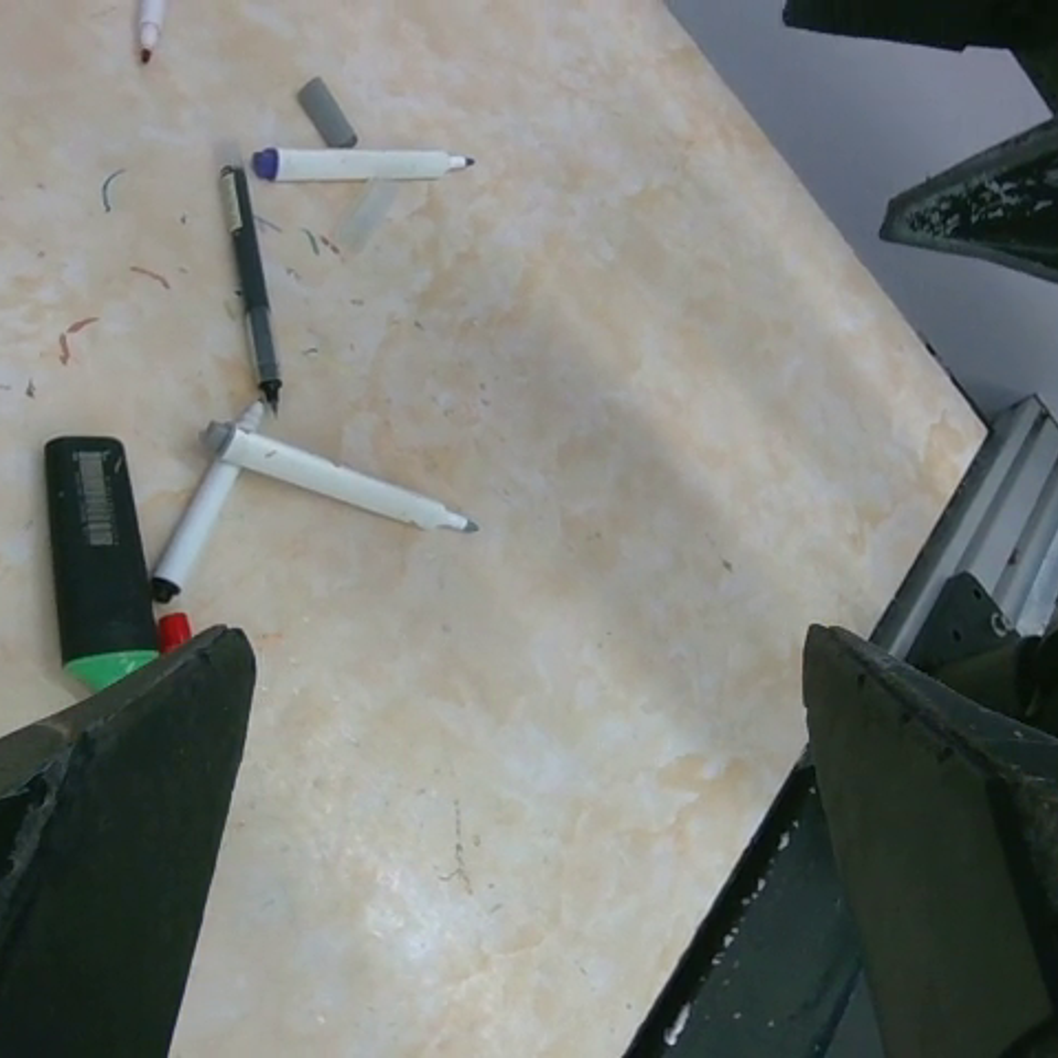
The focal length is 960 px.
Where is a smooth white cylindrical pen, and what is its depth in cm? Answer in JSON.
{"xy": [258, 452], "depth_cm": 32.6}
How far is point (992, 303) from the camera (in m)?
0.675
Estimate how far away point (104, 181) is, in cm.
35.1
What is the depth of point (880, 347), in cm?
60.5
